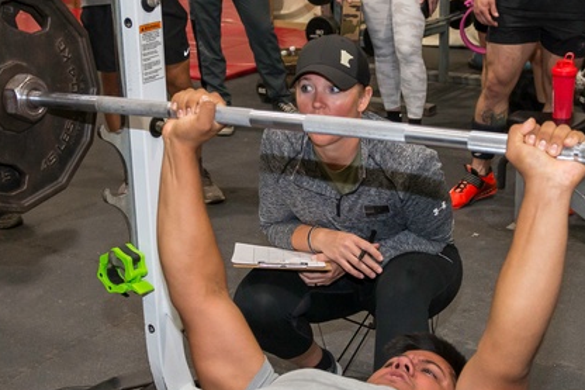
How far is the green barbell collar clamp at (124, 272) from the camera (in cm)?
194.0
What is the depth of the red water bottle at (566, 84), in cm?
299.4
